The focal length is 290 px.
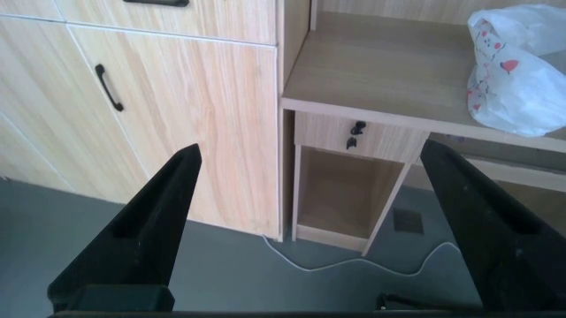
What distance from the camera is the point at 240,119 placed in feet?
2.038

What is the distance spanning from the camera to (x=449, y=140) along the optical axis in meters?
0.613

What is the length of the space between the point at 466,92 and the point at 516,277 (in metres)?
0.609

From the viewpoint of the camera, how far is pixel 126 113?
68.2 cm

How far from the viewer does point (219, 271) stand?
3.117 feet

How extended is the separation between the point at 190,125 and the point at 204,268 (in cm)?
51.6

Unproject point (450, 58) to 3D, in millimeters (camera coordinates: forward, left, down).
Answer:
(655, -376, -236)

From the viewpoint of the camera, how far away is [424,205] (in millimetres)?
1103

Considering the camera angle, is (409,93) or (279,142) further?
(279,142)

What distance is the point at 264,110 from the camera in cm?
59.0

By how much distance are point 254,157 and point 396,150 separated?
31.6 cm

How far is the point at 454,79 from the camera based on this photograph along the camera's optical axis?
607mm

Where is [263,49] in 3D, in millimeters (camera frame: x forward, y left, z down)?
(495, 32, -194)

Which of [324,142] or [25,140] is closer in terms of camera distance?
[324,142]

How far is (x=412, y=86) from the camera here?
591 millimetres

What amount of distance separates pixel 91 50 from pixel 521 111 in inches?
30.50

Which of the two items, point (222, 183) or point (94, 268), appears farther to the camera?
point (222, 183)
